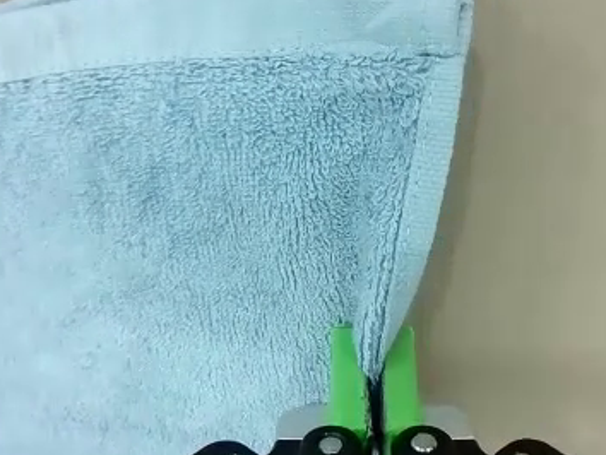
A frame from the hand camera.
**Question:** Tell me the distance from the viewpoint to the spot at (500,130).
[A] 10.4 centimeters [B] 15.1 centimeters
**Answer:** B

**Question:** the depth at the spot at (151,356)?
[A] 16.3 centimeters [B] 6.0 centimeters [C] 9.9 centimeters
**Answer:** A

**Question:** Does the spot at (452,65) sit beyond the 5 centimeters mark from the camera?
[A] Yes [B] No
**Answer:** A

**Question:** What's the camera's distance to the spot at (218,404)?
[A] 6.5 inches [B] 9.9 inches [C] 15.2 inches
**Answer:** A

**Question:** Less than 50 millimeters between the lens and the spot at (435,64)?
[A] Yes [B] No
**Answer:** B

